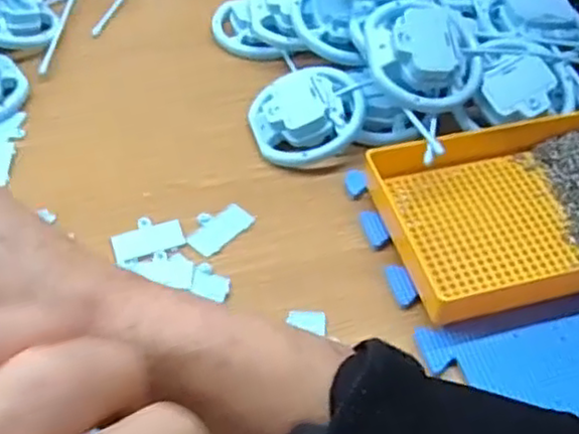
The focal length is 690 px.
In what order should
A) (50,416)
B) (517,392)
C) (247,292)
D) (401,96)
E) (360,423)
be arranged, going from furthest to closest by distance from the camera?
(401,96) → (247,292) → (517,392) → (360,423) → (50,416)

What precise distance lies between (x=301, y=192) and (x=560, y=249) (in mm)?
205

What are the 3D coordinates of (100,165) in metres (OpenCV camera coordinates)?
(-0.165, -0.045, 0.599)

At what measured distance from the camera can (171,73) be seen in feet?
2.27

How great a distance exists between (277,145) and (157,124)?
124 millimetres

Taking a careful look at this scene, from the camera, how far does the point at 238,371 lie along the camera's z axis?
0.19 m

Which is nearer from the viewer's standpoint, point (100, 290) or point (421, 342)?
point (100, 290)

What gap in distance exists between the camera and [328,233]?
539mm

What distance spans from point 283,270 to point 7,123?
0.30 m

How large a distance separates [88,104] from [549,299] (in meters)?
0.44

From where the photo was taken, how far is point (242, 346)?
19.9 cm

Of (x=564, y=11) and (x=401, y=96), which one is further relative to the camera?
(x=564, y=11)

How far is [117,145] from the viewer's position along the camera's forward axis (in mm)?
620

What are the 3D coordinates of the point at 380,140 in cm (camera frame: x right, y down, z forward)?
(7.9, -6.6, 59.6)

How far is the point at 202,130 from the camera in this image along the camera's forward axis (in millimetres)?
637

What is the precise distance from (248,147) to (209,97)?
0.300 ft

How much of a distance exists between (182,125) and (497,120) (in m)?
0.28

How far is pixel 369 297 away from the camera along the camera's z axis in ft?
1.63

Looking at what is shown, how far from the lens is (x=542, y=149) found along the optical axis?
1.890 feet

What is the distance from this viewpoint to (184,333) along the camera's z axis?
0.637ft

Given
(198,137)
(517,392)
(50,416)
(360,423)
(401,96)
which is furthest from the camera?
(198,137)

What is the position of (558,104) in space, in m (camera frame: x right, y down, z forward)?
(0.234, -0.098, 0.597)
